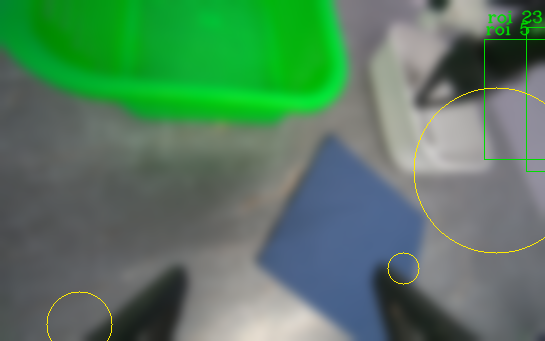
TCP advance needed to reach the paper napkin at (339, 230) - 5 inches.
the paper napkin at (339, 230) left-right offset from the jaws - Right: 3 inches.
